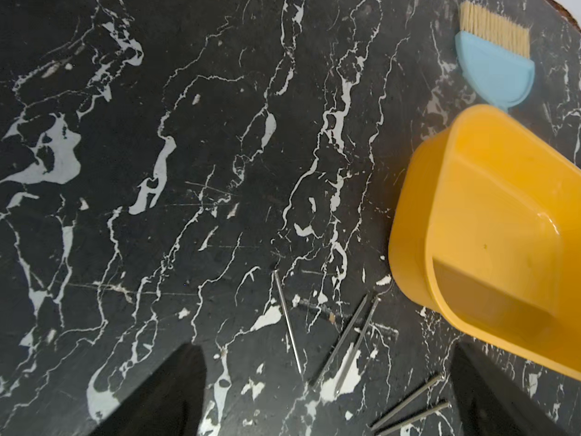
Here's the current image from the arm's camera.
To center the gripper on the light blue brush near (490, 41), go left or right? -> right
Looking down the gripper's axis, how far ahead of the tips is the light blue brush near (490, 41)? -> 12.4 in
